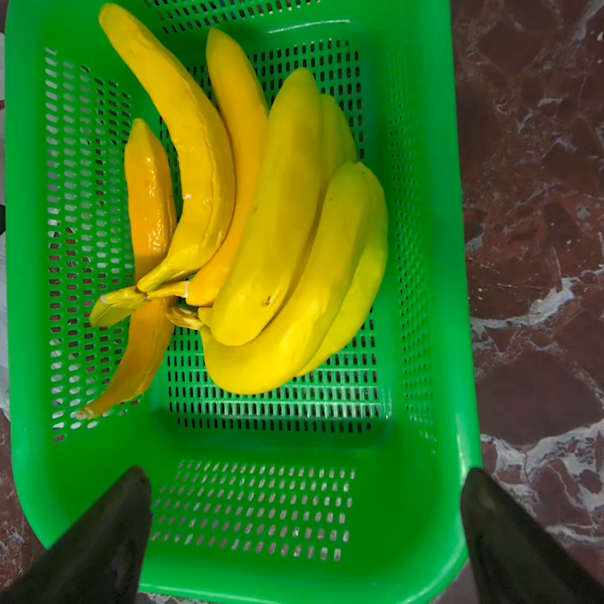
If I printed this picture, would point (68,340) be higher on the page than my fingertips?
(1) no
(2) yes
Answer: (2) yes
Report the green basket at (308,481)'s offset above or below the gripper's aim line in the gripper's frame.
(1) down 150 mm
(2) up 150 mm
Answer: (1) down 150 mm
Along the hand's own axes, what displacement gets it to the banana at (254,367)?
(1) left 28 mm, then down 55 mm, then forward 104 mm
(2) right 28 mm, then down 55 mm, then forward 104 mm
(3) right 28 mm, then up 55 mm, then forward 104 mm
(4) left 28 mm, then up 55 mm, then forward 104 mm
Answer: (1) left 28 mm, then down 55 mm, then forward 104 mm
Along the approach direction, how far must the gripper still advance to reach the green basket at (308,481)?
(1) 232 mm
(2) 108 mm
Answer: (2) 108 mm
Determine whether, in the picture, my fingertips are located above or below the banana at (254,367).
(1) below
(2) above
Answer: (1) below
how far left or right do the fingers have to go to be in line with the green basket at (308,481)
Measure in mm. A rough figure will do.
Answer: right 3 mm
